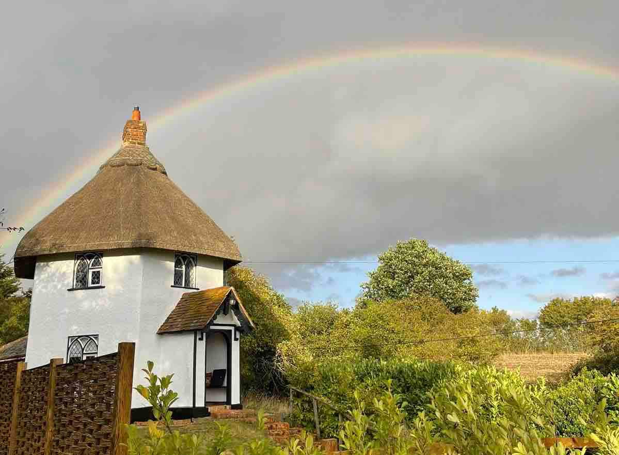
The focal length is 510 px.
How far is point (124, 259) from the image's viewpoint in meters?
17.7

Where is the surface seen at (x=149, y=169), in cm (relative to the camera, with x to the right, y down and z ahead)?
(-682, -246, 2191)

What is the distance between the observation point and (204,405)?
58.1ft

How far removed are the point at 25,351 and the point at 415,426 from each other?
21.4m

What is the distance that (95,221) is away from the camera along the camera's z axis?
18312 mm

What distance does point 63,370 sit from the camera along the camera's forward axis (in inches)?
305

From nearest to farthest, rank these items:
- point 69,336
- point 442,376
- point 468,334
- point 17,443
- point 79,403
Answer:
point 79,403 < point 17,443 < point 442,376 < point 69,336 < point 468,334

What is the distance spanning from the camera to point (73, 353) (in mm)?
17391

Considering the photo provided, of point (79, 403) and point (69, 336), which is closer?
point (79, 403)

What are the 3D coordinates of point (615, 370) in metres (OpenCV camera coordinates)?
(13.09, 6.09, 21.97)

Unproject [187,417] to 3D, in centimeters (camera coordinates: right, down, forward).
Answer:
(-404, 627, 1697)

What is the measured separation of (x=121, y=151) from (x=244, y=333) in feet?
32.7

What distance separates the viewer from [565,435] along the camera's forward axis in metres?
10.7

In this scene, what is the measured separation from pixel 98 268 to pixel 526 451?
58.3 ft

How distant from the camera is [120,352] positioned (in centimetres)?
635

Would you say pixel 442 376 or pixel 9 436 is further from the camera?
pixel 442 376

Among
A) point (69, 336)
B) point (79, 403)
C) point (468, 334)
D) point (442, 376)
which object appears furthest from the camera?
point (468, 334)

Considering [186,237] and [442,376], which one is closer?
[442,376]

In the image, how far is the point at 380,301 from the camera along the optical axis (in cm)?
4956

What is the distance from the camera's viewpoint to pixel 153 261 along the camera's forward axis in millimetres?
17844

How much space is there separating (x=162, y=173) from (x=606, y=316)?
20838 mm

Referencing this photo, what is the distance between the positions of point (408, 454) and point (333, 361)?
1520 cm

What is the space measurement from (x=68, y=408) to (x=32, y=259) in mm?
13784
